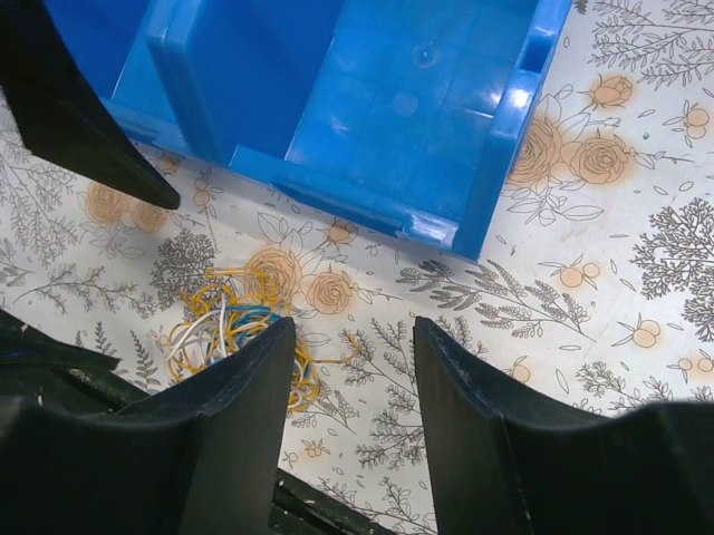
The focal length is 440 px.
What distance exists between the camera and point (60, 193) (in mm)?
334

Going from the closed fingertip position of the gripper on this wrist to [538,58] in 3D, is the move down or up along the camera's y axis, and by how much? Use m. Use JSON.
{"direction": "up", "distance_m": 0.091}

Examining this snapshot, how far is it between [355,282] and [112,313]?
18.2 cm

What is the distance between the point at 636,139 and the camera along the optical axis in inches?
9.34

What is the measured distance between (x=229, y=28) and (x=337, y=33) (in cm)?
10.6

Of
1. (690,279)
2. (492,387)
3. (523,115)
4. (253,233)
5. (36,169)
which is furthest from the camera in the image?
(36,169)

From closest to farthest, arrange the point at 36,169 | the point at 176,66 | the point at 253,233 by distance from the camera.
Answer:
the point at 176,66, the point at 253,233, the point at 36,169

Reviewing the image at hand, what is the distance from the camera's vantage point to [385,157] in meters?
0.270

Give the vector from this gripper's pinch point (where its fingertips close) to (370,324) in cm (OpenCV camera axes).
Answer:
(1.0, 1.3, 11.7)

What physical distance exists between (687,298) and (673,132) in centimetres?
8.9

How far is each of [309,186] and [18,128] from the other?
0.135 meters

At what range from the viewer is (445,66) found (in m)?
0.265

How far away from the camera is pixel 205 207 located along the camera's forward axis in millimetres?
301

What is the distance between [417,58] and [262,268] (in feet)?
0.538

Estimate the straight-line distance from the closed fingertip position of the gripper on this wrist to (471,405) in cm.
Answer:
7.6

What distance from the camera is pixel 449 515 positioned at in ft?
0.309

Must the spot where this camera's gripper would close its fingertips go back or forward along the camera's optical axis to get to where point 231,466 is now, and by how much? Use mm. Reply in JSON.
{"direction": "back", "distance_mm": 72}

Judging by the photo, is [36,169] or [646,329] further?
[36,169]

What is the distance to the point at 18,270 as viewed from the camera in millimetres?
339

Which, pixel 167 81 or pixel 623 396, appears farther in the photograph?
pixel 623 396

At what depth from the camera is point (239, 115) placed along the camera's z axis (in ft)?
0.746

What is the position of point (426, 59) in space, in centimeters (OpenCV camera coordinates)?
(4.3, -13.1, 26.8)

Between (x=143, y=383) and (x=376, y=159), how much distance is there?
0.220 m

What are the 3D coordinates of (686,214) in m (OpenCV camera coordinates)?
(0.174, -0.031, 0.229)

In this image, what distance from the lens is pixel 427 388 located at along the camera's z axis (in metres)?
0.121

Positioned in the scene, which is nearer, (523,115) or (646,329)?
(523,115)

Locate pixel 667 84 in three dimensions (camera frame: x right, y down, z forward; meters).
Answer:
(0.169, -0.102, 0.235)
